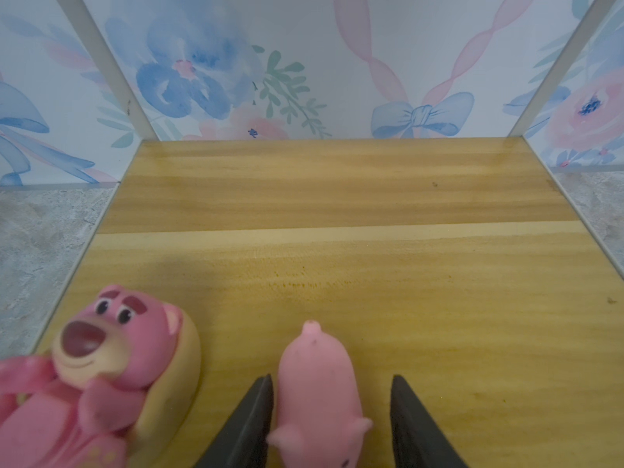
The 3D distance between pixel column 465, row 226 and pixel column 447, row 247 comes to 2.0 centimeters.
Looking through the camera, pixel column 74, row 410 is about 8.2 centimeters away.
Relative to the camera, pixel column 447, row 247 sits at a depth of 14.4 centimeters.
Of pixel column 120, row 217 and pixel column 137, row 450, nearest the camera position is pixel column 137, row 450.
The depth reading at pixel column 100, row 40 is 15.4 centimeters.
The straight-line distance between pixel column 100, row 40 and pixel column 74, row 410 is 17.2 centimeters.
